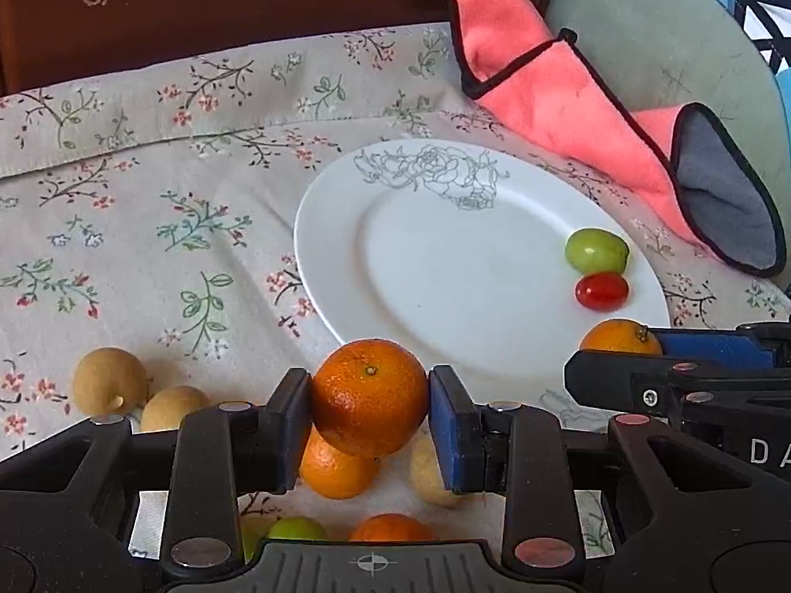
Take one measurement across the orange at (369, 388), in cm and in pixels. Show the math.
True size ≈ 3.0 cm
Opposite edges: (369, 339), (369, 456)
Apparent size = 456 − 339 = 117 px
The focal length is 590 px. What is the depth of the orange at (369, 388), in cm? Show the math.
Distance from the camera = focal length × true size / apparent size = 590 × 3.0 / 117 = 15.1 cm
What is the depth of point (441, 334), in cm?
26.6
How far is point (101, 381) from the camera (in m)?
0.197
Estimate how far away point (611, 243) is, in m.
0.303
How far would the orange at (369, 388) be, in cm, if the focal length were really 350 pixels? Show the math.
Distance from the camera = focal length × true size / apparent size = 350 × 3.0 / 117 = 9.0 cm
